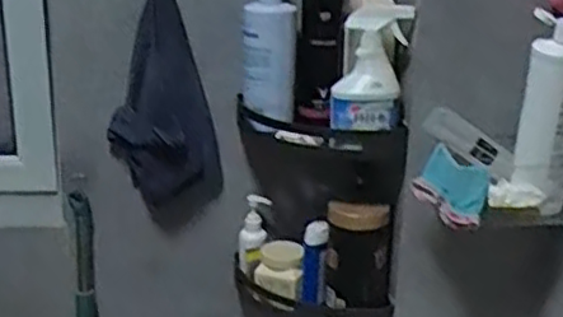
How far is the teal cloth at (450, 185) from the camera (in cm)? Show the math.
Edges: (411, 181), (480, 221)
Physical size ≈ 10.3 cm
Size in the image = √((480 − 411)² + (221 − 181)²) = 80 px
Focal length ≈ 790 px
Distance from the camera = focal length × physical size ÷ size in the image = 790 × 10.3 ÷ 80 = 101.7 cm
